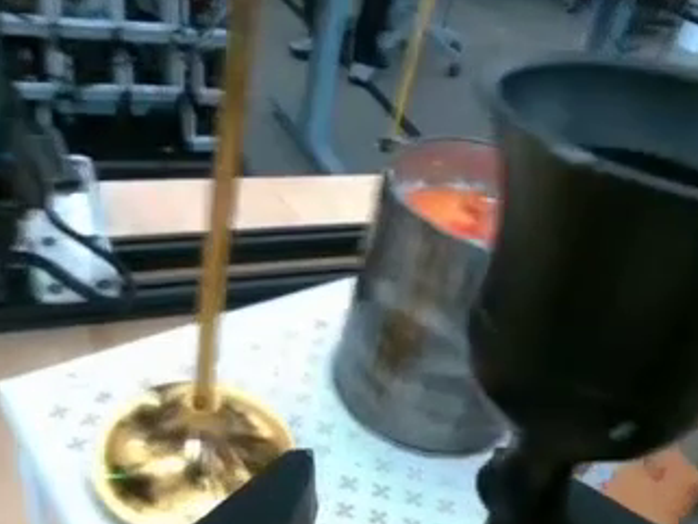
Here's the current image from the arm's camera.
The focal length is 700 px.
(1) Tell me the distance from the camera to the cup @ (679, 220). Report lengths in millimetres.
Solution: 56mm.
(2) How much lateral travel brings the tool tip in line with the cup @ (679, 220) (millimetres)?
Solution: Right: 18mm.
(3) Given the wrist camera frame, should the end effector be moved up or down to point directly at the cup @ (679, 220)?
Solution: Up.
